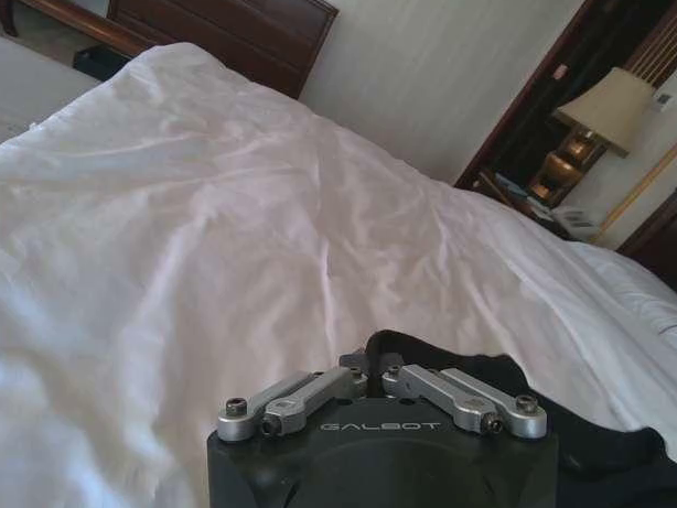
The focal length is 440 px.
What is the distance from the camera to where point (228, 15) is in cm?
245.0

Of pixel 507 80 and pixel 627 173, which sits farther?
pixel 507 80

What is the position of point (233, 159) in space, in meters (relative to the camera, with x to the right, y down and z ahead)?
(-0.194, -0.175, 0.806)

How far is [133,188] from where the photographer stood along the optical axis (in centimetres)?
58.0

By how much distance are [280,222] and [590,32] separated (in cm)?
324.9

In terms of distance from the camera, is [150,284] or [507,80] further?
[507,80]

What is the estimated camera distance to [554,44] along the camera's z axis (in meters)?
3.093

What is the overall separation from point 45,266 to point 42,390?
0.428ft

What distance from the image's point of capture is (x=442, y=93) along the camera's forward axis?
128.13 inches

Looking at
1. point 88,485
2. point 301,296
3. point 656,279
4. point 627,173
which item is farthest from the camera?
point 627,173

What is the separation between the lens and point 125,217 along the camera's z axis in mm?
520

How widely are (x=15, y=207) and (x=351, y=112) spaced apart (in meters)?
3.032

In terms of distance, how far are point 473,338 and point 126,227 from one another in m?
0.547

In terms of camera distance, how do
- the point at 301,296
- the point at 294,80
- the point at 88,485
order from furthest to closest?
the point at 294,80 → the point at 301,296 → the point at 88,485

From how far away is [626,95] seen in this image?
2011 mm

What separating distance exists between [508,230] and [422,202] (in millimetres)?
288

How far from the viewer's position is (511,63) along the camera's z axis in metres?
3.181

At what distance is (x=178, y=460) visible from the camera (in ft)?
1.086

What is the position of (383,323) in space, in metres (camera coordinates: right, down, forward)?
(0.063, 0.098, 0.615)

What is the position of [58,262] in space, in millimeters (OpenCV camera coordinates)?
(-264, 8, 411)

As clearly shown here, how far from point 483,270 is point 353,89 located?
8.156ft

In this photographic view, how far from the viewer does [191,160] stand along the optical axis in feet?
2.384
